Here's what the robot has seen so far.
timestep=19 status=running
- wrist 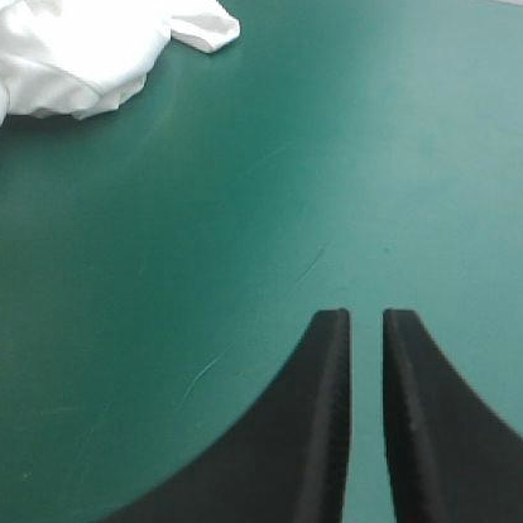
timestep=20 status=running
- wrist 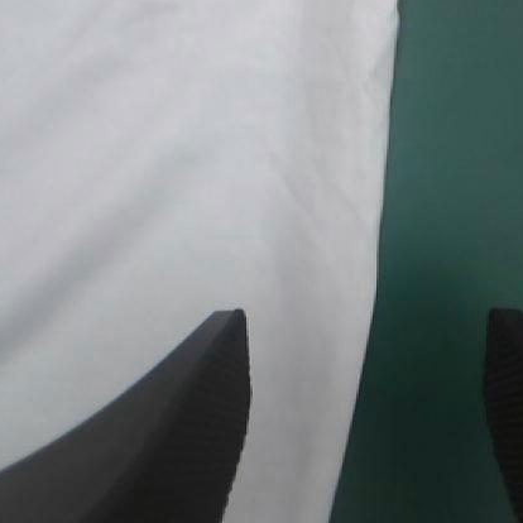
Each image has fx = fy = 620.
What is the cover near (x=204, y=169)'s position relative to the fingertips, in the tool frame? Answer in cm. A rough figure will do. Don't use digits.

Five centimetres left, then one centimetre up, then eight centimetres forward.

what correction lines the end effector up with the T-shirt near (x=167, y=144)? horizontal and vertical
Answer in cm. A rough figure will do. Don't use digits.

Six centimetres left, then two centimetres up.

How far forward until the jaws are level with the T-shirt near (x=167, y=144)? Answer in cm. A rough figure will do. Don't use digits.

Eight centimetres.

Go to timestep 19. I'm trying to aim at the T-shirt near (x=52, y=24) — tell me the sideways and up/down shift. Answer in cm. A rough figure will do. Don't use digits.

Nineteen centimetres left, then three centimetres up.

